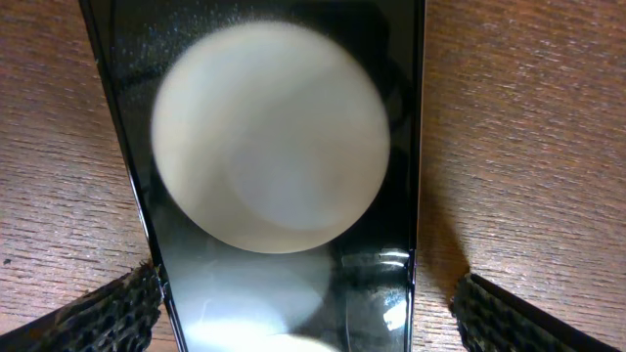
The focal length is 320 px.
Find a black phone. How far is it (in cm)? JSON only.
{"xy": [320, 298], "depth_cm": 9.7}
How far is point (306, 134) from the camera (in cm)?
7.9
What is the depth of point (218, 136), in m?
0.080
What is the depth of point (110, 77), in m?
0.078
